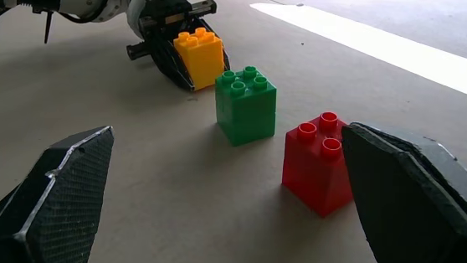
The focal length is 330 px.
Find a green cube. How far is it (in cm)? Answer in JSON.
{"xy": [244, 94], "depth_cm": 20.6}
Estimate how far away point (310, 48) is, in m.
0.321
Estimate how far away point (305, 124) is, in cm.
16.9
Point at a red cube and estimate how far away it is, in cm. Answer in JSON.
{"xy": [315, 173], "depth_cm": 16.1}
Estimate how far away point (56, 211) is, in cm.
6.6
